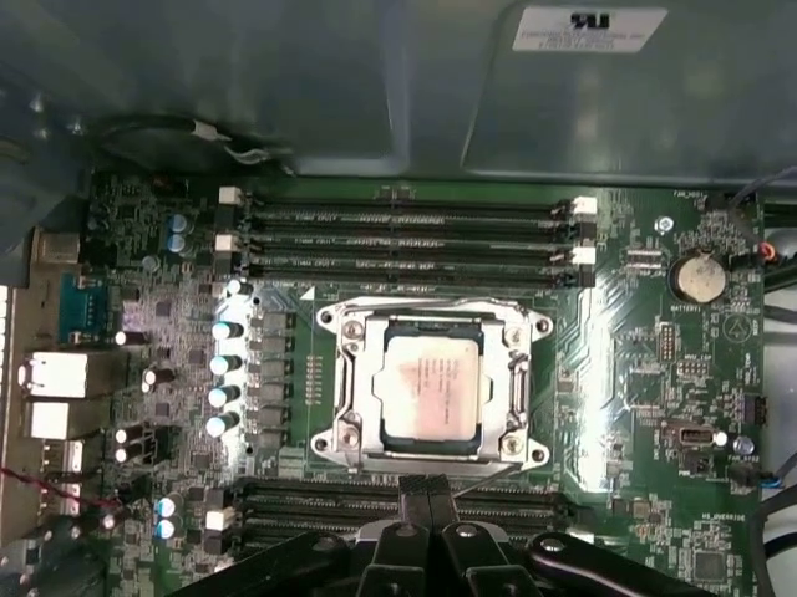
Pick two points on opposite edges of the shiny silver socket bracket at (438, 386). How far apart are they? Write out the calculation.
Physical span ≈ 8.3 cm
Edges: (334, 384), (530, 389)
Span in the image = sqrt((530 - 334)^2 + (389 - 384)^2) = 196 px
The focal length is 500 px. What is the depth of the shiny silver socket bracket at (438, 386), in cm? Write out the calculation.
Depth = focal length * physical span / span in the image = 500 * 8.3 / 196 = 21.2 cm
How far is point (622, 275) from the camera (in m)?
0.21
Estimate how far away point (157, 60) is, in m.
0.13
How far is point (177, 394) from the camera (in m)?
0.22
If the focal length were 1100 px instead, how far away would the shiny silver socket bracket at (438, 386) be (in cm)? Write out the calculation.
Depth = focal length * physical span / span in the image = 1100 * 8.3 / 196 = 46.6 cm
